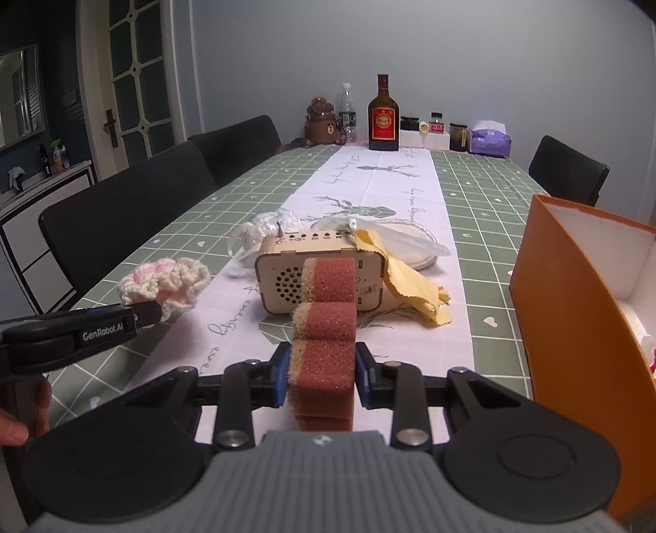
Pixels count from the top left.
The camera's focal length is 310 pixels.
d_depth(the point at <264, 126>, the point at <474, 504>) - 890 mm
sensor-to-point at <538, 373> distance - 201 mm
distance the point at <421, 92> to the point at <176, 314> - 1042 mm
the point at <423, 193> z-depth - 572 mm
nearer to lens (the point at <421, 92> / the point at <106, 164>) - The point at <421, 92>
